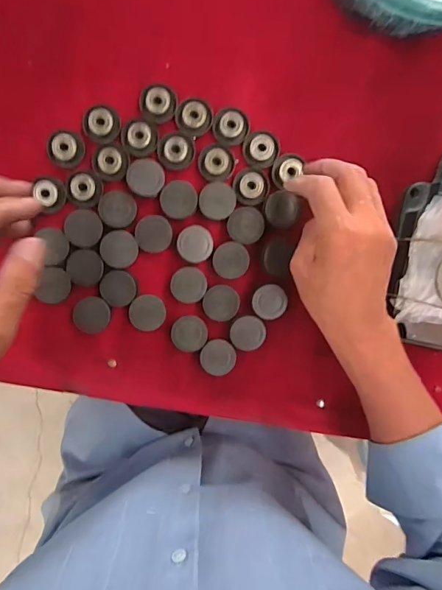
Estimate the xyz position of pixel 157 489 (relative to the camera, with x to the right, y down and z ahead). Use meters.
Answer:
(-0.059, 0.182, 0.381)

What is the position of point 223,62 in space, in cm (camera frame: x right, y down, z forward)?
(0.2, -20.6, 37.1)

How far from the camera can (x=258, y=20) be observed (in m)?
0.367

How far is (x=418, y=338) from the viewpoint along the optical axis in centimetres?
37.2

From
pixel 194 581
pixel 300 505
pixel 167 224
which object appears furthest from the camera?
pixel 300 505

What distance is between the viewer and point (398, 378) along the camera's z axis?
32.7cm

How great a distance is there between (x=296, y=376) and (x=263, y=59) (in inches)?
11.60

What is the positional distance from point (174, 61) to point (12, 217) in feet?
0.717

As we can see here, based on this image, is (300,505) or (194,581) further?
(300,505)

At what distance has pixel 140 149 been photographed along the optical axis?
0.374m

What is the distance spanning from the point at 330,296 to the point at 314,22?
0.822 feet

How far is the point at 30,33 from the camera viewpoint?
371 millimetres

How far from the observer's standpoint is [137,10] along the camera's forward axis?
1.209ft

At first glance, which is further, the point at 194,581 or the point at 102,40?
the point at 102,40

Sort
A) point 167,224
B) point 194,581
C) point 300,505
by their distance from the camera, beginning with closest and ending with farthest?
point 194,581 → point 167,224 → point 300,505

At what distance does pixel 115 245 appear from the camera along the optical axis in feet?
1.189

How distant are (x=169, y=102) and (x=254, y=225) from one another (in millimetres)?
132

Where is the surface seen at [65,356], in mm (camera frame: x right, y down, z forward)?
(-144, 58, 383)

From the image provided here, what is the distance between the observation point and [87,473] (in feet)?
1.597

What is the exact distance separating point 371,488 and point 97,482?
0.295 meters

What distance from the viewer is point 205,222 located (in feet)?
1.257

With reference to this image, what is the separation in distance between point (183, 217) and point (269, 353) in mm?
154
